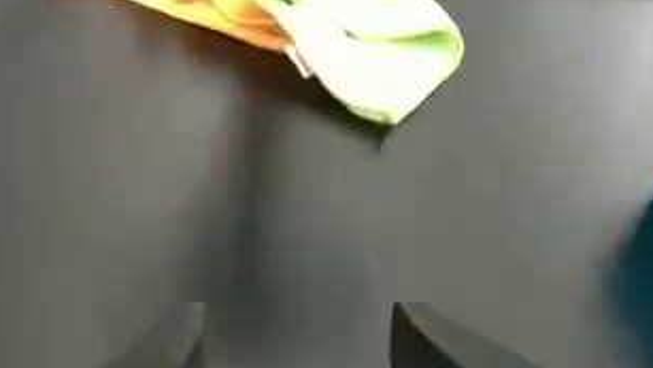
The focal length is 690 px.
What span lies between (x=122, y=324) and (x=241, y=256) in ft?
0.211

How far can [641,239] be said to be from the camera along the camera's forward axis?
37.8cm

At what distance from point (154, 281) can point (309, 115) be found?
0.158 metres

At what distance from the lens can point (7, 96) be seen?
358 millimetres

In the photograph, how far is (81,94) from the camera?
14.64 inches

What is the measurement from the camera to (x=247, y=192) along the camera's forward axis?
0.339m

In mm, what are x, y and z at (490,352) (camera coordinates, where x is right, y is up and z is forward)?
(20, -21, 88)

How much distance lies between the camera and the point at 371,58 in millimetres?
439

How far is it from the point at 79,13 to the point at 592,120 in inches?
13.23

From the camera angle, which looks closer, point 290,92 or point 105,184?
point 105,184

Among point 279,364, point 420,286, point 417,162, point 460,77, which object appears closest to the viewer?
point 279,364

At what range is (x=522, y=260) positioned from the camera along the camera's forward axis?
0.346m

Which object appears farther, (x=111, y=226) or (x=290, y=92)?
(x=290, y=92)

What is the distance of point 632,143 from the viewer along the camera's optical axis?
45.3cm

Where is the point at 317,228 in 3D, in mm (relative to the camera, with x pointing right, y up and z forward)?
(-5, -21, 331)

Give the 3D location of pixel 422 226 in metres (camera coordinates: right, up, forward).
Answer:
(0.046, -0.021, 0.349)

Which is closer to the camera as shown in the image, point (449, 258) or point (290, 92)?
point (449, 258)

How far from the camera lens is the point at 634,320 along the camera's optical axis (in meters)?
0.330

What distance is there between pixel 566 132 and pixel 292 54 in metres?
0.175

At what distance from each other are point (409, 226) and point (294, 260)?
0.067 metres

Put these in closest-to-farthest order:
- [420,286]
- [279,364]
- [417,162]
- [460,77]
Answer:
[279,364] → [420,286] → [417,162] → [460,77]

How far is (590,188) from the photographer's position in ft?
1.330

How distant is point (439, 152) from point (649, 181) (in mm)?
124
